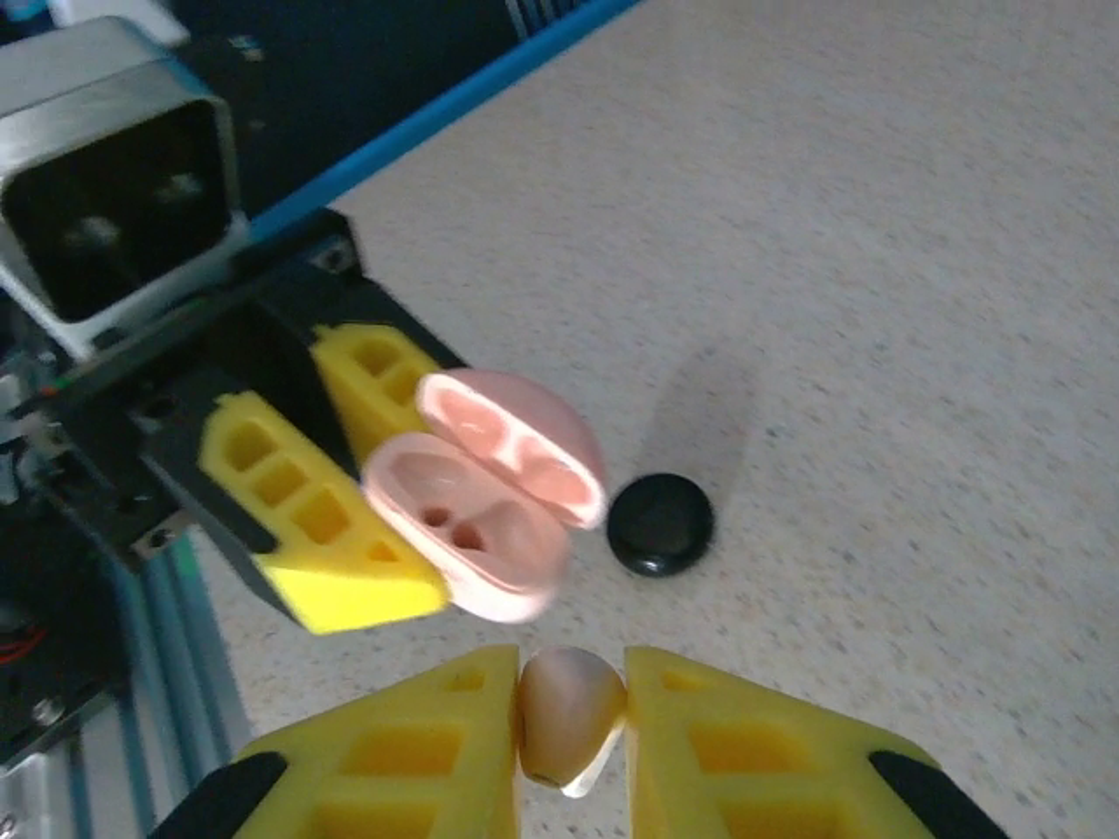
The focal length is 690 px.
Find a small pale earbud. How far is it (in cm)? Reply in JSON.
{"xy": [569, 691], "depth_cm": 8.4}
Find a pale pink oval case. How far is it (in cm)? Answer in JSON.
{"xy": [483, 493], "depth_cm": 14.5}
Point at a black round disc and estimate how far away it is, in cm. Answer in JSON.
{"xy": [661, 516], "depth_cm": 30.0}
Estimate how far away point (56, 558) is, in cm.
38.8
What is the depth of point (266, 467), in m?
0.146
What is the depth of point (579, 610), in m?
0.306
